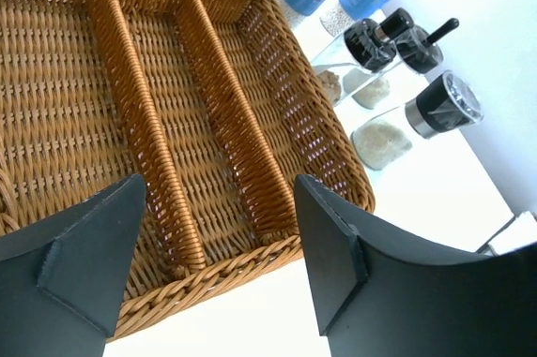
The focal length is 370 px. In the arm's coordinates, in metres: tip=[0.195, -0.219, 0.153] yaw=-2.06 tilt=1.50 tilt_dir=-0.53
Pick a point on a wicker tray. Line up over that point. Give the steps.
Wicker tray: at (125, 45)
Going straight down, the gripper lands at: (117, 267)
Gap right in the picture ≈ -0.038 m, after correcting for the viewing angle (in raw pixels, the point is right of the landing spot)
Gap up in the picture ≈ 0.139 m
Picture right, in the arm's axes = (cos(yaw), sin(yaw)) = (cos(-2.06), sin(-2.06)) = (-0.470, -0.883)
Picture up, in the arm's axes = (-sin(yaw), cos(yaw)) = (0.883, -0.470)
Move = gap right · picture right + gap up · picture up = -0.038 · (-0.470, -0.883) + 0.139 · (0.883, -0.470) = (0.141, -0.032) m
Target = tip + move = (0.195, -0.219) + (0.141, -0.032) = (0.336, -0.251) m
Length of the move = √(0.141² + (-0.032)²) = 0.145 m
Lined up before the move (within 0.02 m)? 0.145 ≥ 0.02, so no
